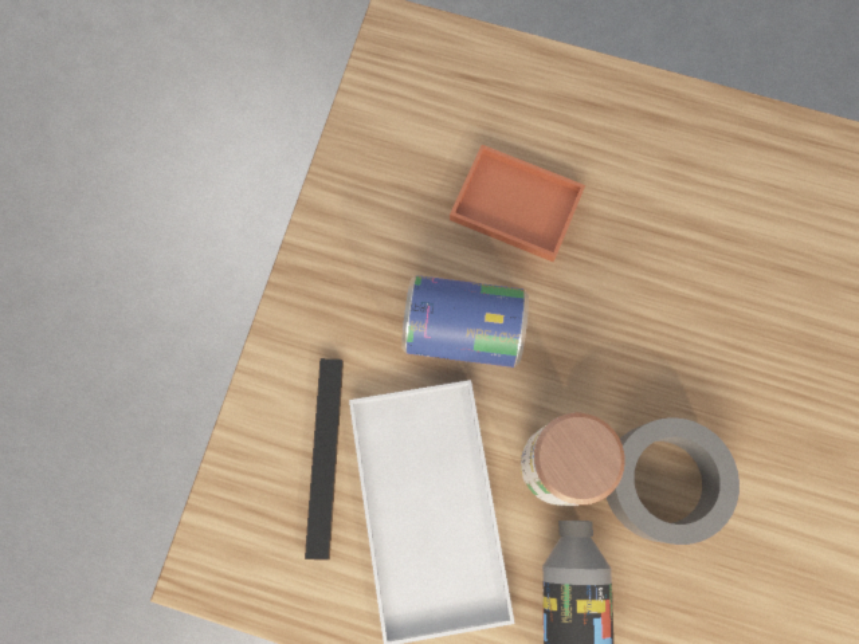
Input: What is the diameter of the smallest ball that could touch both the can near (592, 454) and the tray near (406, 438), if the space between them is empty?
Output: approx. 32 mm
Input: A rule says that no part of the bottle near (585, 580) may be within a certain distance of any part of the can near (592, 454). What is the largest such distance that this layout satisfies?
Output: approx. 14 mm
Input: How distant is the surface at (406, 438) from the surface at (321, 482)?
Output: approx. 89 mm
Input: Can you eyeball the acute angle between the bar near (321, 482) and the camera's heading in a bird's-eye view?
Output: approx. 3 degrees
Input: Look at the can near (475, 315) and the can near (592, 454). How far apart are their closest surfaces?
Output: approx. 61 mm
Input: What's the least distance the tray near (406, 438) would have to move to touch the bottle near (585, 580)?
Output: approx. 25 mm
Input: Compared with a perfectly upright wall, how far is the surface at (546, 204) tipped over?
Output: approx. 90 degrees
